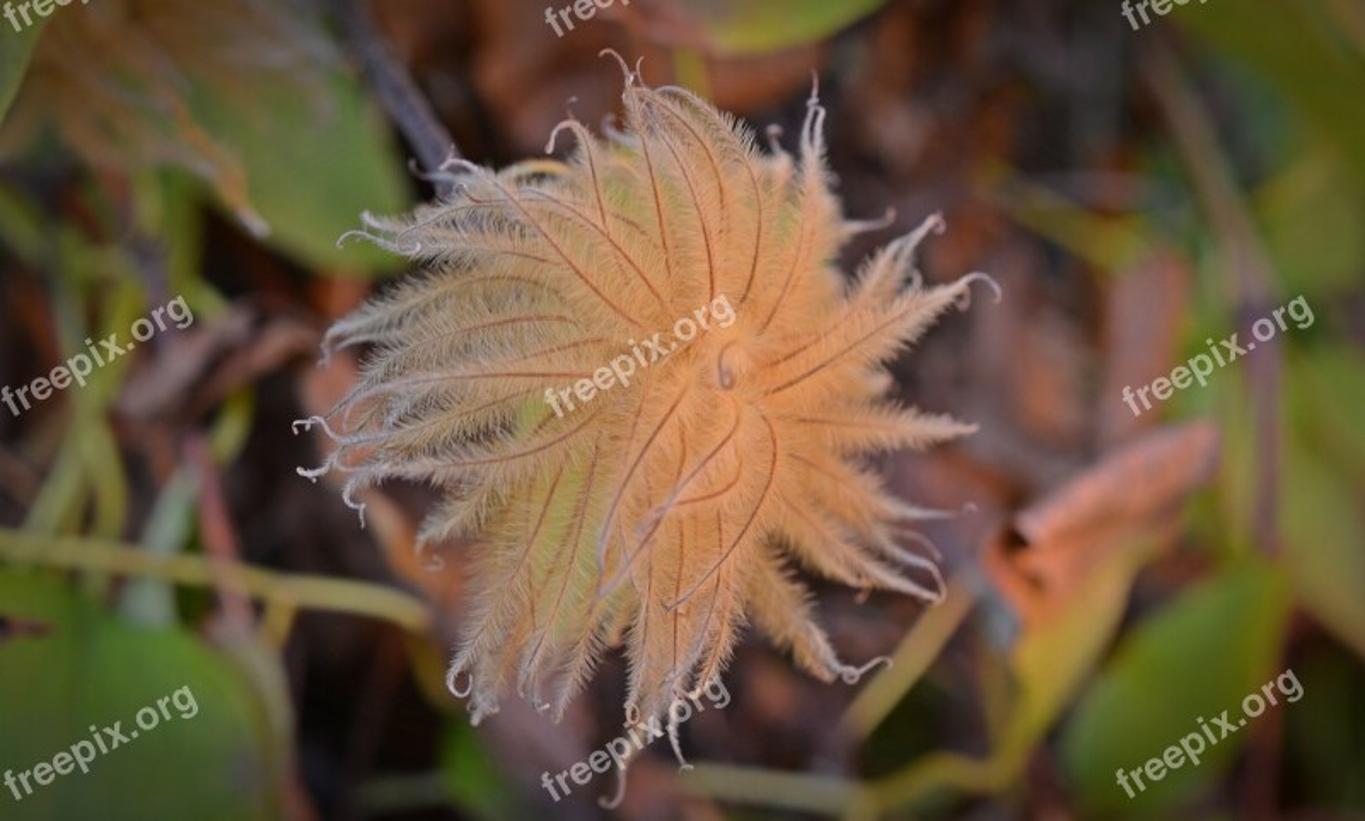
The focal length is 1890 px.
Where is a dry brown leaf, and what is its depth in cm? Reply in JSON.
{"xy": [1099, 518], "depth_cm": 17.2}
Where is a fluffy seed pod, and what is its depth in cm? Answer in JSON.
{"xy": [644, 400], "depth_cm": 13.0}
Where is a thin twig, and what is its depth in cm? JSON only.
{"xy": [1234, 251], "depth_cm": 19.4}
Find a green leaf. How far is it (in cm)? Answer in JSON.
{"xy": [313, 168], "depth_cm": 16.7}
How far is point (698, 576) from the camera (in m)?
0.132
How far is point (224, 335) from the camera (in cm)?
17.1
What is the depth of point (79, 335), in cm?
17.6
